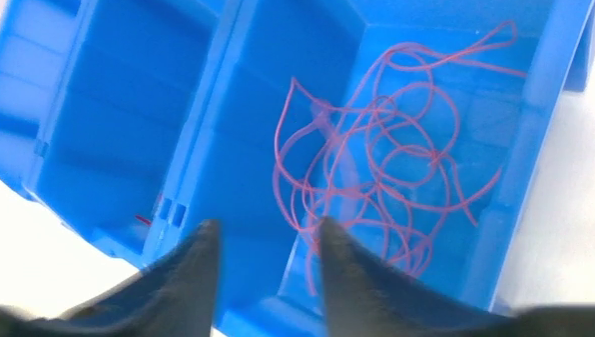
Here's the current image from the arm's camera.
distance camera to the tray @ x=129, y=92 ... 13 in.
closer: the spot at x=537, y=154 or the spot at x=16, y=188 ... The spot at x=537, y=154.
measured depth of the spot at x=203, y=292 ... 4 in.
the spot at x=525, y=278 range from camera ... 9 in.
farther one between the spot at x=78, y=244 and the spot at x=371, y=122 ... The spot at x=78, y=244.
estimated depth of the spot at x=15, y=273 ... 19 in.
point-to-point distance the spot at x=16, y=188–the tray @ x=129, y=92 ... 8 in.
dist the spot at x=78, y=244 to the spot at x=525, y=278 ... 16 in.
